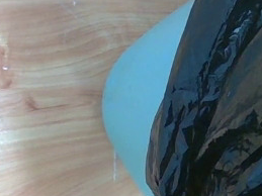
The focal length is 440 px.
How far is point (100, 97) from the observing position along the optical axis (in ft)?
0.959

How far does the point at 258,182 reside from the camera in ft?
0.316

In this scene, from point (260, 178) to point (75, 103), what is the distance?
7.98 inches

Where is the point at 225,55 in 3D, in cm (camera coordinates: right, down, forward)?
(2.4, -1.1, 11.2)

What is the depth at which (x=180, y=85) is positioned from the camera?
0.386 ft

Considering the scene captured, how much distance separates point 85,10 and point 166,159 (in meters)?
0.190

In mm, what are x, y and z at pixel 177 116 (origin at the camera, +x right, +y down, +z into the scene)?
(13, 5, 117)

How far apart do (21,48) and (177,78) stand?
18.0cm

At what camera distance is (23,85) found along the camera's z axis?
0.279 meters

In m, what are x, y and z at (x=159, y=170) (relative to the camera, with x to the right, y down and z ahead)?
(0.008, 0.020, 0.120)

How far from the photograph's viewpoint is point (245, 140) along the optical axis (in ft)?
0.327

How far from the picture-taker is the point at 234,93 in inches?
4.17

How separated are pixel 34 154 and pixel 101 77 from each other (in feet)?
0.218

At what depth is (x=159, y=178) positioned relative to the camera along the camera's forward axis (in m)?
0.120

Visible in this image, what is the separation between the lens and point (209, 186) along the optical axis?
0.111 meters

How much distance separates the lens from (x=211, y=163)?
0.108 metres
